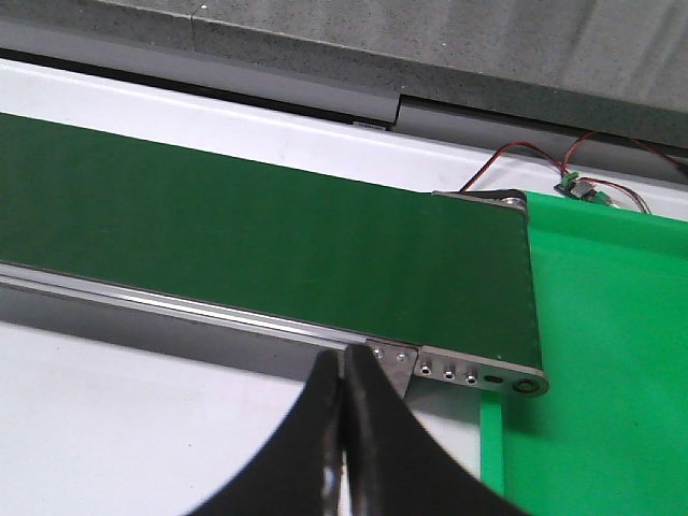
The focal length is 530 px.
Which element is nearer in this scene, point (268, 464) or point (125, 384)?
point (268, 464)

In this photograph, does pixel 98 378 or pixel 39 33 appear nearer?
pixel 98 378

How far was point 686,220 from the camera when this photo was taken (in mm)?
531

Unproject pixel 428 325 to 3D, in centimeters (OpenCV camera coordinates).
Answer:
(5.6, 5.1, 33.8)

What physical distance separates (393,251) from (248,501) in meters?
0.32

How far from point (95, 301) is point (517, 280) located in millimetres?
282

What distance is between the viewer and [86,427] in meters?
0.34

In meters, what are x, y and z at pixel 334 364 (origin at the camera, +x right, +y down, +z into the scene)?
(-0.001, 0.023, 0.102)

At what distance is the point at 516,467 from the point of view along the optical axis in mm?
347

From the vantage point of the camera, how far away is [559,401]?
1.254ft

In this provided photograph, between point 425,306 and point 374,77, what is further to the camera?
point 374,77

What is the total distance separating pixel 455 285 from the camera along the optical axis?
1.190ft

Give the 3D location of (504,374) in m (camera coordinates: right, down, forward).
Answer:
(0.099, 0.078, 0.321)

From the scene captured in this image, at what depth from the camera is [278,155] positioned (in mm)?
556

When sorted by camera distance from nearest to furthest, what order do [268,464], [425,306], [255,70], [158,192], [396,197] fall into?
[268,464]
[425,306]
[158,192]
[396,197]
[255,70]

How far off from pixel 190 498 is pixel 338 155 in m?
0.36

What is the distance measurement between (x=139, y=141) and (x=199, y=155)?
0.05 metres

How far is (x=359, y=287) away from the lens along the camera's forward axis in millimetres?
353

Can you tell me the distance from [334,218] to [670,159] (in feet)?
1.34

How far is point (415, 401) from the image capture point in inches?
14.80

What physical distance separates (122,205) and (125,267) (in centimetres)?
5.9

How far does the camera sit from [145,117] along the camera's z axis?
577 mm

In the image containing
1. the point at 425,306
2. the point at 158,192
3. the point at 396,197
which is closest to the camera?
the point at 425,306
